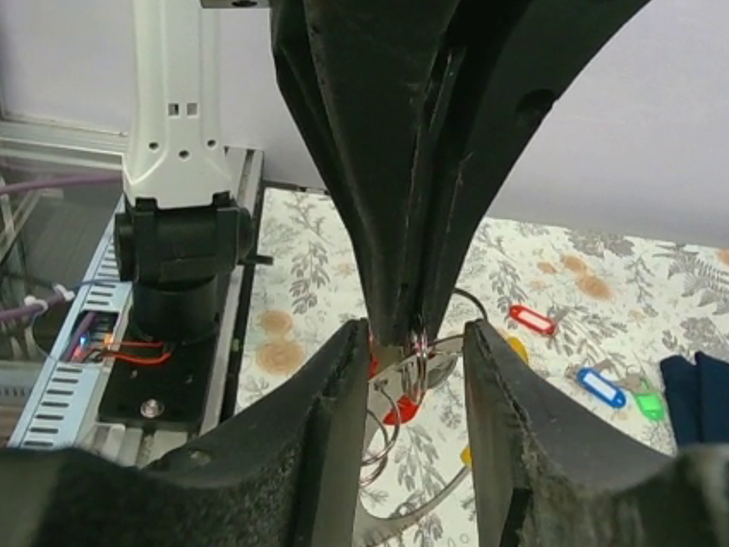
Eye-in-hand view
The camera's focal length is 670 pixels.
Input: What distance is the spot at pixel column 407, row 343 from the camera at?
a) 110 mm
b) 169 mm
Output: b
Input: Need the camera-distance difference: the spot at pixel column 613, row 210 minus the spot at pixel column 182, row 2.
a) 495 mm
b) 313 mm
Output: a
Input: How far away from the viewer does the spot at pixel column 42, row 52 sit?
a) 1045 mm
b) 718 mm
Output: b
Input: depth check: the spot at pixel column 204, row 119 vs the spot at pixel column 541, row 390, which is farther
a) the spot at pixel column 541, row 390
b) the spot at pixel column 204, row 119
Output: b
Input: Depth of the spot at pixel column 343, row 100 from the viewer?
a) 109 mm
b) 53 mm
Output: a
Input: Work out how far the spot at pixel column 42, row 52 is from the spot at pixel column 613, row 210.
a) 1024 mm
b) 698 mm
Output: b
